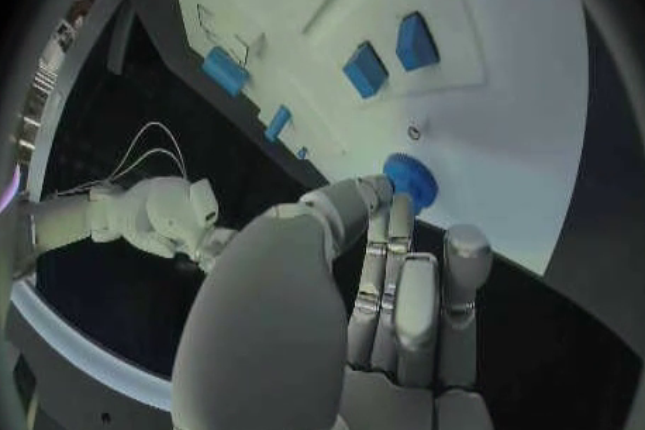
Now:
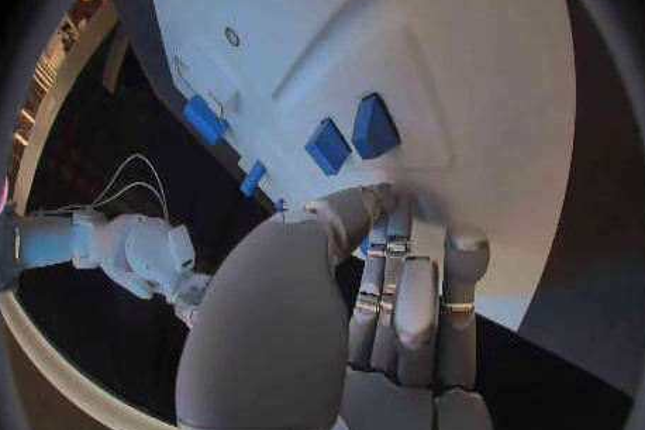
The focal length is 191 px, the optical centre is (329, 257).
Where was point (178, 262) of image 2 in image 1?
[201, 217]
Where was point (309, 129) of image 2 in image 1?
[343, 58]
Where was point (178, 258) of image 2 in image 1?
[201, 213]
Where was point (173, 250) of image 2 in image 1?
[196, 205]
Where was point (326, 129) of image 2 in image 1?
[363, 52]
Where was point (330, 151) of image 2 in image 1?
[369, 71]
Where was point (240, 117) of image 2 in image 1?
[263, 63]
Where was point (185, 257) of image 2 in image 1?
[208, 210]
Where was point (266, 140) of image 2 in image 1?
[293, 80]
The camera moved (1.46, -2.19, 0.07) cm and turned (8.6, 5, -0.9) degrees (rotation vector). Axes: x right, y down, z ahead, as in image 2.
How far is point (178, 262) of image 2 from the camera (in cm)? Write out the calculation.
Match in image 1: (201, 217)
Lens distortion: too large to triangulate
Depth ≈ 21.5 cm
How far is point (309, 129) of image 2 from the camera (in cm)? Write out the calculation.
Match in image 1: (343, 58)
Lens distortion: too large to triangulate
Depth ≈ 11.6 cm
